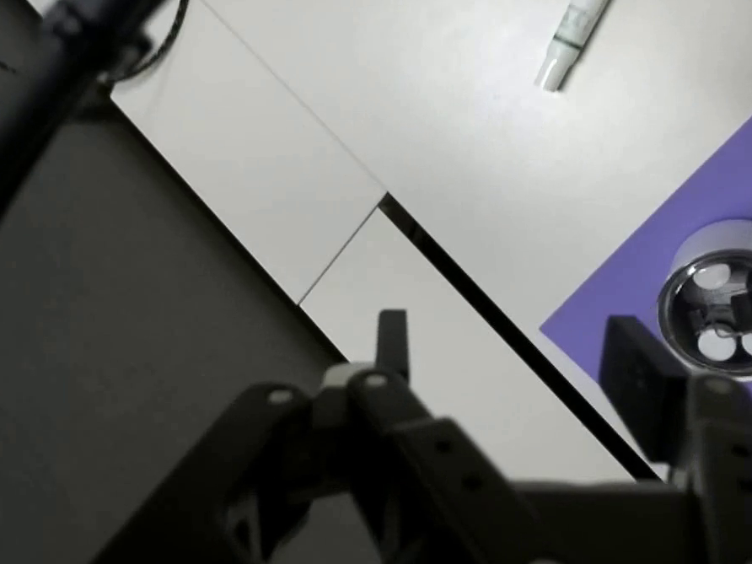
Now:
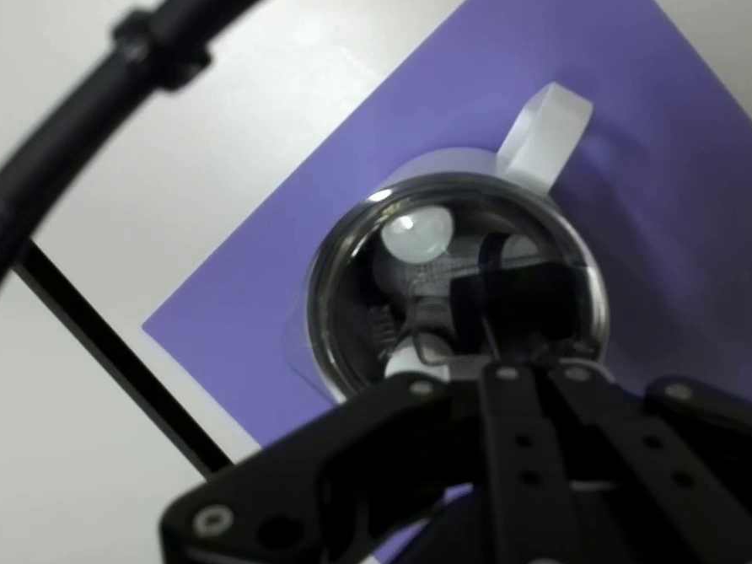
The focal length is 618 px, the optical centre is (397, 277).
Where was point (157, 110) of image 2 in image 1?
[550, 211]
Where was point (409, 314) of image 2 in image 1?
[709, 313]
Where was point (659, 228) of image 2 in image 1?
out of view
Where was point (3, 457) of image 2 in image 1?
[457, 401]
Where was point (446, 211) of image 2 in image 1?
[726, 265]
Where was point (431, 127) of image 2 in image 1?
[713, 209]
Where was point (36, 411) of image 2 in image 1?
[477, 375]
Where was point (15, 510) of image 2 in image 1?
hidden
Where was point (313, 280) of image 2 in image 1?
[660, 299]
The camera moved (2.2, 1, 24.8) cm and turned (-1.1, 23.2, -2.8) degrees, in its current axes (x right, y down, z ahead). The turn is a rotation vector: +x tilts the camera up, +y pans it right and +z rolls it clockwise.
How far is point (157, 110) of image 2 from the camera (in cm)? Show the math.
In image 1: (550, 211)
Lens distortion: small
Without the rotation = (550, 211) rotated by (1.1, -23.2, 2.8) degrees = (299, 201)
Shift in x = 299 - 157 = 142 px
Pixels from centre = 299 - 397 = -98 px
Depth = (focal length × move right - pixels from centre × move ahead) / shift = (618 × 2.2 - (-98) × 24.8) / 142 = (1359.6 - (-2430.4)) / 142 = 3790 / 142 = 26.7 cm
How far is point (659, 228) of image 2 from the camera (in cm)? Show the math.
In image 1: out of view, so can't triangulate
Depth ≈ 25.4 cm
